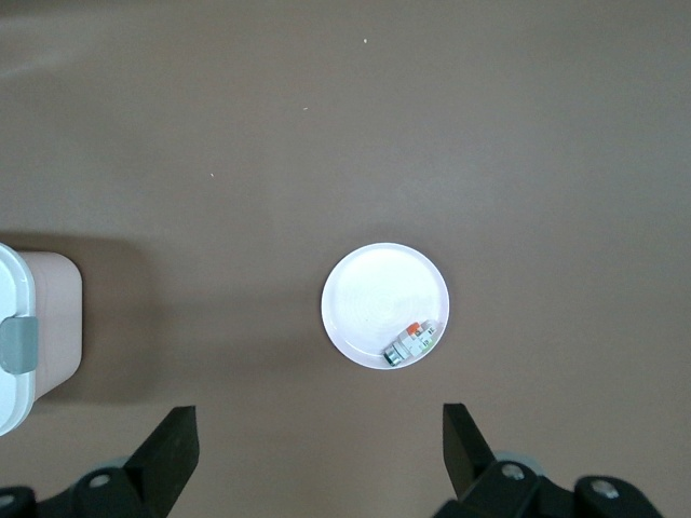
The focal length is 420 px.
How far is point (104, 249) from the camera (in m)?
0.62
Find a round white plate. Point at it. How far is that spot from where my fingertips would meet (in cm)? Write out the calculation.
Where the fingertips would meet: at (320, 412), depth ≈ 16.4 cm
Round white plate: at (384, 288), depth ≈ 61.4 cm
Forward = object depth - fingertip depth = 61.4 - 16.4 = 45.0 cm
Right of the fingertips ≈ 6.5 cm
Down from the fingertips ≈ -1.9 cm
Straight-line distance = √(forward² + right² + down²) = √(45.0² + 6.5² + (-1.9)²) = 45.5 cm
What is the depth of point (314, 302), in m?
0.62
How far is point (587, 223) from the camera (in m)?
0.60
